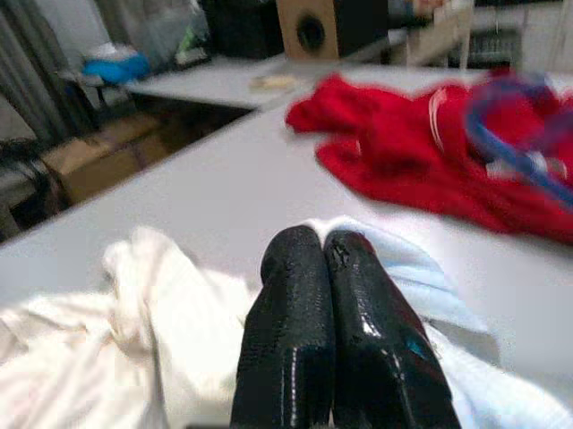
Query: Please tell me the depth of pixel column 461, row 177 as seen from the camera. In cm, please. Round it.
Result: I'd estimate 41 cm.
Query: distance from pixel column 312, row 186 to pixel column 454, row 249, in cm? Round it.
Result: Around 21 cm.
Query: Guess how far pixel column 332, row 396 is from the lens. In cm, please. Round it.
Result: That's 6 cm.
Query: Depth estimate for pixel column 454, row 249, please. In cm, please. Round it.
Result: That's 37 cm.
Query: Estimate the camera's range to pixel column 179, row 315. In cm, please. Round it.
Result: I'd say 30 cm.
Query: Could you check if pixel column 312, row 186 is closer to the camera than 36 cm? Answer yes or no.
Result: No
